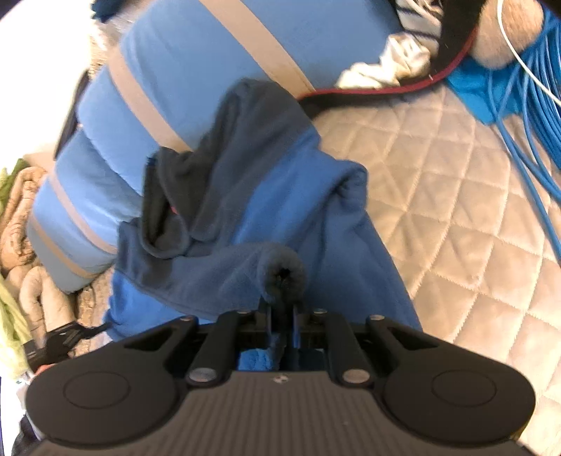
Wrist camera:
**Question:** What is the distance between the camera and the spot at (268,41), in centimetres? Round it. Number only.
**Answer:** 27

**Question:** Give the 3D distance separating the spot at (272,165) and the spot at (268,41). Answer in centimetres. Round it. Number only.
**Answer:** 18

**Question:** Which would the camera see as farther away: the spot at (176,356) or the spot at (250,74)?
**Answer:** spot at (250,74)

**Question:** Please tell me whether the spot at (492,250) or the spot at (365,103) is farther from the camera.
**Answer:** spot at (365,103)

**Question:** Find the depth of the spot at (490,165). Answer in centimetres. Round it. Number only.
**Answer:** 17

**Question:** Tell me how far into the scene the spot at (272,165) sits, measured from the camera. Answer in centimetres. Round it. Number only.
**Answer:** 27

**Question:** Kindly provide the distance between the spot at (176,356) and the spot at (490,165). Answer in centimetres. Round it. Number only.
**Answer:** 26

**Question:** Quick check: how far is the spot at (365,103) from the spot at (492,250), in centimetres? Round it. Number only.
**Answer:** 24

